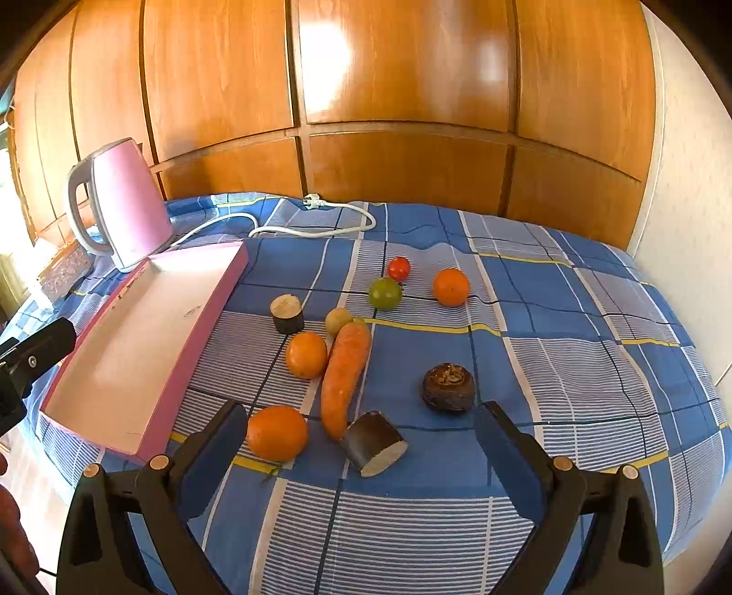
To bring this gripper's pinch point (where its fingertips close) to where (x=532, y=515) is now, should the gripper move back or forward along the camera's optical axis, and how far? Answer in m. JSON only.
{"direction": "back", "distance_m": 0.076}

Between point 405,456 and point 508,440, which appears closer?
point 508,440

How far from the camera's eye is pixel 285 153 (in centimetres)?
45.8

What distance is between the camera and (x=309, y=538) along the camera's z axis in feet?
0.42

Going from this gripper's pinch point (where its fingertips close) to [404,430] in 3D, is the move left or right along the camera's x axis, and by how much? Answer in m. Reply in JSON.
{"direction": "right", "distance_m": 0.030}

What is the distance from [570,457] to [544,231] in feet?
1.41

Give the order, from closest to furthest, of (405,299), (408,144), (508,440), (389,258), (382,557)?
(508,440)
(382,557)
(405,299)
(389,258)
(408,144)

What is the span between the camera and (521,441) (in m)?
0.07

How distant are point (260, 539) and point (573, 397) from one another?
0.26 m

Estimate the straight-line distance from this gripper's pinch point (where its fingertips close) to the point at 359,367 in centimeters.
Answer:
8.2

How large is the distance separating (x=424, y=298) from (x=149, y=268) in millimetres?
413

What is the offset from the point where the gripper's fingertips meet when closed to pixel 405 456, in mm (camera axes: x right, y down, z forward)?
(29, 53, 39)

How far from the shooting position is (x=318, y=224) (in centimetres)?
42.4

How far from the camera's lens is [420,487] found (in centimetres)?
15.0

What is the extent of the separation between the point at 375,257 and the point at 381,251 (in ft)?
0.05

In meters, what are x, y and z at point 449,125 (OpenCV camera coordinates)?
(0.157, -0.339, 0.389)

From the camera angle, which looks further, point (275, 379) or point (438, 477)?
point (275, 379)

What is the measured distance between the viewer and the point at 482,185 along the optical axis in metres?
0.45

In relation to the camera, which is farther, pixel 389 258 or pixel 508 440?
pixel 389 258

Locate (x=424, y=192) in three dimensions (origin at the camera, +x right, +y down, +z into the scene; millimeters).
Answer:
(122, -238, 481)

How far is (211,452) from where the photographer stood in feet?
0.24

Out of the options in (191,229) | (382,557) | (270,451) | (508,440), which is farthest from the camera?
(191,229)

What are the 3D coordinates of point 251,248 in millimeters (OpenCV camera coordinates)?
(-152, -100, 367)

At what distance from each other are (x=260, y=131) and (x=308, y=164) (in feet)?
0.41

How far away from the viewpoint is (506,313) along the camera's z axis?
27.1 centimetres

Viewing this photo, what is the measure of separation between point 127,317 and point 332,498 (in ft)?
1.12

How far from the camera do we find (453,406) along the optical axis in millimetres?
181
